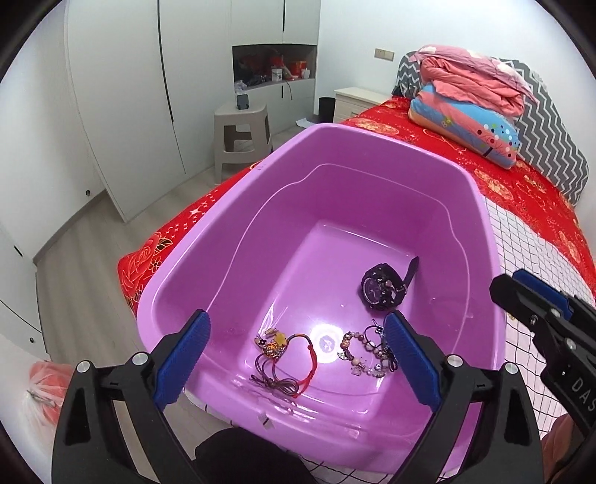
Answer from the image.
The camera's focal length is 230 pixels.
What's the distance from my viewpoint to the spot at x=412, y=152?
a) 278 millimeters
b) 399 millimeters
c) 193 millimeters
a

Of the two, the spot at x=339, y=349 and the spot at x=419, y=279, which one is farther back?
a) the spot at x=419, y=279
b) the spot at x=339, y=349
a

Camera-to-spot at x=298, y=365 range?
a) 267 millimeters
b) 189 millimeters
a

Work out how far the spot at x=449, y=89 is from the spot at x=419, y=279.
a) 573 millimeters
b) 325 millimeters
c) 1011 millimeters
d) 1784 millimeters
c

